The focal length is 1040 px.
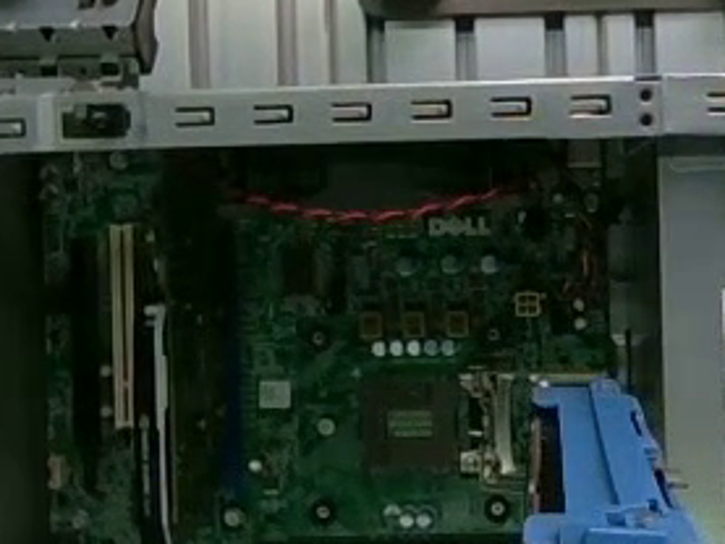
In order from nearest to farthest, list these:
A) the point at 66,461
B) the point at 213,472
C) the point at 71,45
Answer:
1. the point at 71,45
2. the point at 213,472
3. the point at 66,461

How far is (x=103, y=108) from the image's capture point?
30.0cm

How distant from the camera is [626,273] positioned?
426 mm

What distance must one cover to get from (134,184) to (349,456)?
0.148 meters

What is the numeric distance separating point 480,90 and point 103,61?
13.4 centimetres

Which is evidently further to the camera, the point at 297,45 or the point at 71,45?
the point at 297,45

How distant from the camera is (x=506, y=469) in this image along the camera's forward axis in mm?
442

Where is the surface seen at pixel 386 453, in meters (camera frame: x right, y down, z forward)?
(0.011, 0.077, 0.450)

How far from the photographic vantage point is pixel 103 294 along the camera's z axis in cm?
46.5

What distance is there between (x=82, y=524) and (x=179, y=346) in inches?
4.88

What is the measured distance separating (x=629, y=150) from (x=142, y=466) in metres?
0.215

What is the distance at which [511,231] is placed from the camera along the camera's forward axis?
436mm

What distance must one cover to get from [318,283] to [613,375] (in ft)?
0.431

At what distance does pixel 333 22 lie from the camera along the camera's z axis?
458 millimetres

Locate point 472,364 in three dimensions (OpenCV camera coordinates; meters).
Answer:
(0.047, 0.039, 0.442)

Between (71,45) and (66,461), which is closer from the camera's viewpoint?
(71,45)

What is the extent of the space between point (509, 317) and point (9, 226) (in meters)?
0.206

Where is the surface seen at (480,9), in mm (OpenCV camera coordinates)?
(51, -114, 442)

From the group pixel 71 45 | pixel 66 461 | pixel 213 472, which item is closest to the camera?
pixel 71 45

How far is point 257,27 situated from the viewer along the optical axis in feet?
1.521

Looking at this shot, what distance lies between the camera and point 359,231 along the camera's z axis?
44.9 centimetres

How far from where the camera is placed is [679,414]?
0.961ft
